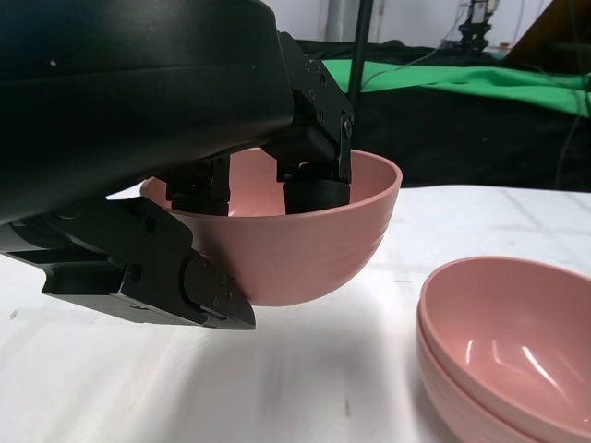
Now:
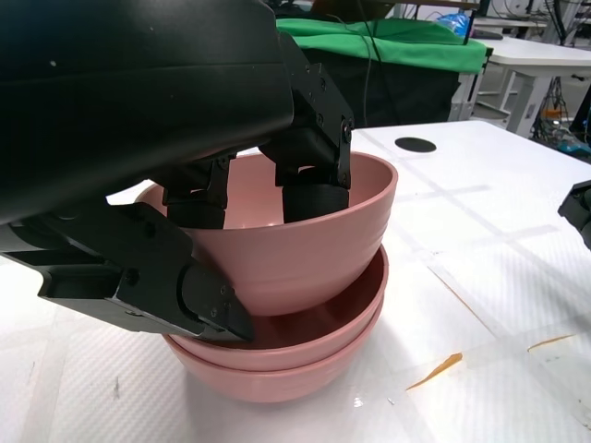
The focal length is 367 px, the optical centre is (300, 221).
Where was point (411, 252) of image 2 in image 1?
out of view
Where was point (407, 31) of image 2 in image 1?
out of view
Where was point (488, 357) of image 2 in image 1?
out of view
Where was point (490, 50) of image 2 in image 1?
out of view
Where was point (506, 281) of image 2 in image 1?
out of view
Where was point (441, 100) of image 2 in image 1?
out of view
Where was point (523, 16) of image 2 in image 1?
out of view
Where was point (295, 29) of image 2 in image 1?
[492, 78]
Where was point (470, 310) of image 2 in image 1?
out of view
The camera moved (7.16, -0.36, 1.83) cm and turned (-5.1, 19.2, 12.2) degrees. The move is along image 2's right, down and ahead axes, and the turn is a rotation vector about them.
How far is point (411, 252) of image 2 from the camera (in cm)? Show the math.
Same point in image 1: out of view, so can't triangulate
Depth: about 31.0 cm
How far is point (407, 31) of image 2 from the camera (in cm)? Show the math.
Same point in image 1: out of view, so can't triangulate
Depth: about 91.6 cm
